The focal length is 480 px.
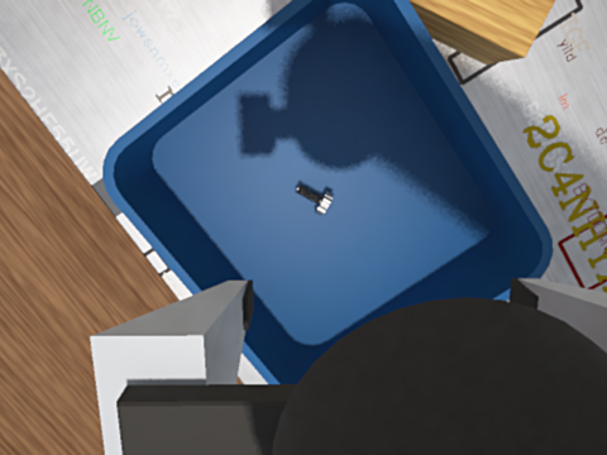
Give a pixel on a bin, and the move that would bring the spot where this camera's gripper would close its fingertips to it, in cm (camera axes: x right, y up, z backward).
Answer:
(344,138), offset (0.6, 8.7, -20.5)

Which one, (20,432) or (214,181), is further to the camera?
(20,432)

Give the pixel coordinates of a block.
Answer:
(484, 25)

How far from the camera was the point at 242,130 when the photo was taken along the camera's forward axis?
35.2 cm

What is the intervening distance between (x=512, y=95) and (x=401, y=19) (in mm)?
130

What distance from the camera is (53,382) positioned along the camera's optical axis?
111.1 cm

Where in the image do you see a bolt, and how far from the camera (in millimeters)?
[316,199], 353 millimeters

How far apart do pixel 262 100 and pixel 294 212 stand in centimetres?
8.7

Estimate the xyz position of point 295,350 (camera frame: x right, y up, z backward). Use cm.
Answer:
(-0.7, -9.9, -38.4)

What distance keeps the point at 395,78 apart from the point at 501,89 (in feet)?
0.26

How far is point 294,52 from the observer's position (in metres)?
0.34

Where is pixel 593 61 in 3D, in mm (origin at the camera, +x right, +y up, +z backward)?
(209, 120, -345)

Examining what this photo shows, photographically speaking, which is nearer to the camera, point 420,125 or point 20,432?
point 420,125

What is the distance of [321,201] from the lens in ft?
1.15

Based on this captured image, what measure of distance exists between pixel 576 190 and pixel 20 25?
425 mm

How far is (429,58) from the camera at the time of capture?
0.27 m

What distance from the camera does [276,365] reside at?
13.10 inches

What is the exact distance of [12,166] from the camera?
3.212 ft

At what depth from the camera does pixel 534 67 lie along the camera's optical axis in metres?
0.35

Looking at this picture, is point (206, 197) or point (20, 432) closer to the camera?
point (206, 197)
